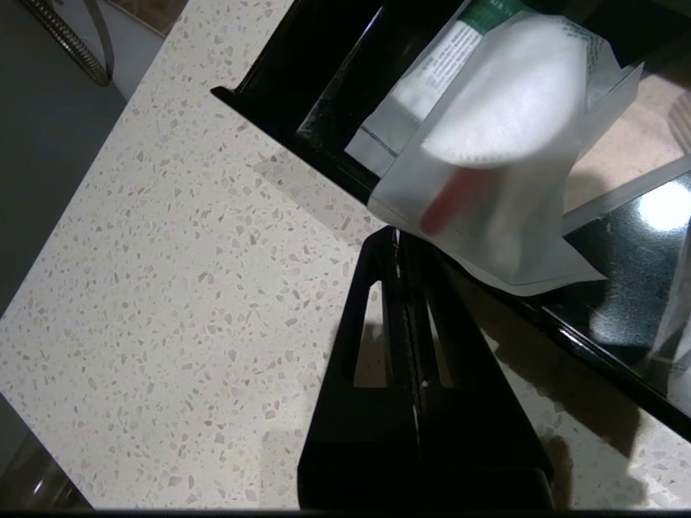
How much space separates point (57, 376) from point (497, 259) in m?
0.23

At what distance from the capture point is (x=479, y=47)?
0.454ft

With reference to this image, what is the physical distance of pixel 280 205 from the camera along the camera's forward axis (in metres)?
0.21

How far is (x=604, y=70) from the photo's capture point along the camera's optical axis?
0.13m

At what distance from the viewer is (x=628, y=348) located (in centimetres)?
14.4

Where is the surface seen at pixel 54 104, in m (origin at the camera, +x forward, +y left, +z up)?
(0.753, 0.467, 0.248)

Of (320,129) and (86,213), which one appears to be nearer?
(320,129)

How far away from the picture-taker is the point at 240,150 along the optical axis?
218 mm

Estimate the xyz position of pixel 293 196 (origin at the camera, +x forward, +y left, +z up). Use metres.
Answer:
(0.206, 0.023, 0.028)

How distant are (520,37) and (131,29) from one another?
568 millimetres

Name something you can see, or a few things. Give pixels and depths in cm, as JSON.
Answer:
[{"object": "pink-stick packet", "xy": [498, 180], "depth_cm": 12.4}]

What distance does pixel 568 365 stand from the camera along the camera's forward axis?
16.0 cm

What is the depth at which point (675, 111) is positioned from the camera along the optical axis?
0.449ft

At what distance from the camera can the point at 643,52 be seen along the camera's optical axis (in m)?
0.14

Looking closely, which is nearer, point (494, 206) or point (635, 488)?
point (494, 206)

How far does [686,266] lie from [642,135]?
0.142ft

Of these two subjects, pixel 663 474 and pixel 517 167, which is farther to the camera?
pixel 663 474

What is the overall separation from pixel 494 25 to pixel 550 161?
2.23 inches
